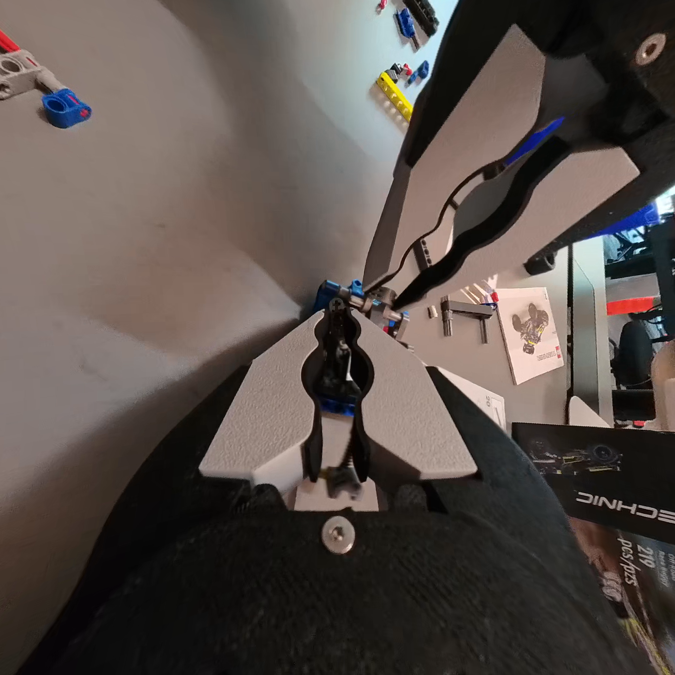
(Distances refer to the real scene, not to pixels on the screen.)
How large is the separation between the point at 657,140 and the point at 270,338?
0.166m

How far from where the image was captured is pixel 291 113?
0.191m

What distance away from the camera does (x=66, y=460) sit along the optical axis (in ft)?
0.340

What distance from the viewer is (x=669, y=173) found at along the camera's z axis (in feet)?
0.312

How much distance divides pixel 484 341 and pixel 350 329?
7.99 inches

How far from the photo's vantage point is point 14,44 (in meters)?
0.111

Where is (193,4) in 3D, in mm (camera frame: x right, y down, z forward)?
(-83, -191, 163)

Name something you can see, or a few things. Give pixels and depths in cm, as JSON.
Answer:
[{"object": "silver cross-head screw", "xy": [338, 535], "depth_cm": 5.3}, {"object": "black strut", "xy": [336, 350], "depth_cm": 15.2}]

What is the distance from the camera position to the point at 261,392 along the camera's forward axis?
0.276ft

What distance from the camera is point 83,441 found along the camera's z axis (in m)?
0.107

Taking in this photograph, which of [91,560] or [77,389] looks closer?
[91,560]

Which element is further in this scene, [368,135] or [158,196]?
[368,135]

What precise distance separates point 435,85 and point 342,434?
162 millimetres

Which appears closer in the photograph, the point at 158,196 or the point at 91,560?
the point at 91,560

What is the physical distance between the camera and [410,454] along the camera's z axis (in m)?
0.067

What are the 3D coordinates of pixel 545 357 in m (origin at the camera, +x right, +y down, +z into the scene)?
(0.251, 0.024, 0.343)

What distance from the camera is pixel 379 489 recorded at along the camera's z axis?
0.586ft
